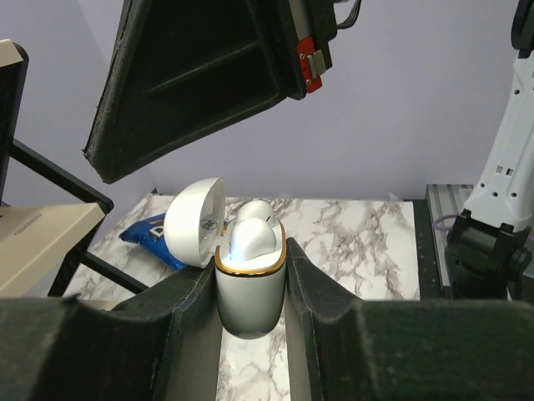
Please check if the small white earbud at (253, 238)'s width goes beyond 4 centimetres.
no

What depth does the camera see the small white earbud at (253, 238) at, in cm? Number only.
10

Estimate how far from the lens the white charging case is. Measure in cm. Number only.
10

